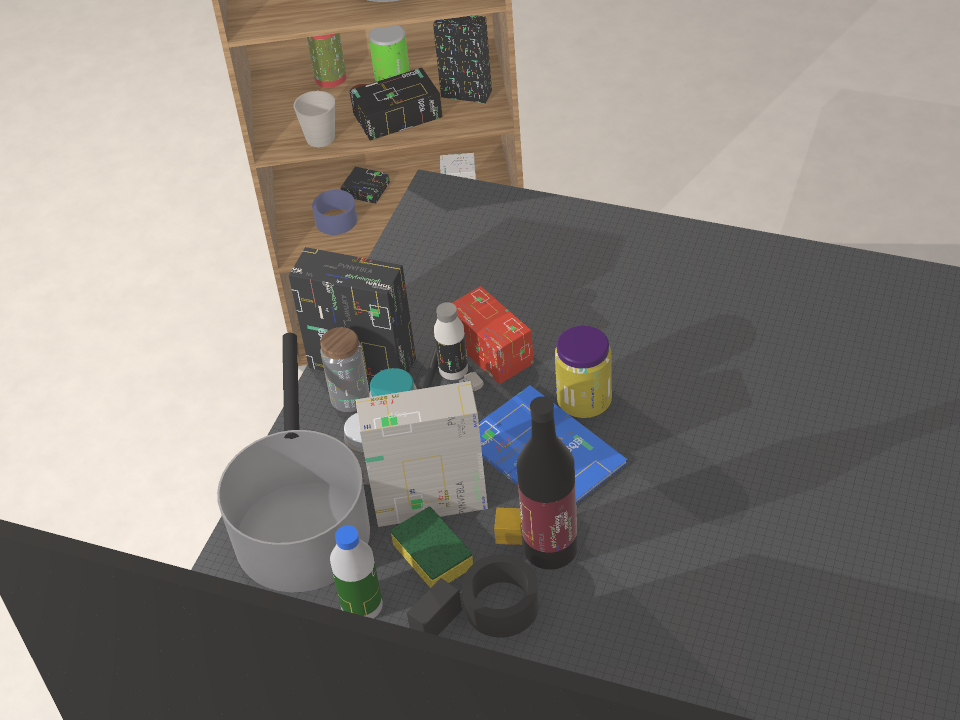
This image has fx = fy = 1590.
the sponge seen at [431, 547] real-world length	0.4 feet
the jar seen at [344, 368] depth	7.7 feet
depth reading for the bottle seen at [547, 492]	6.8 feet
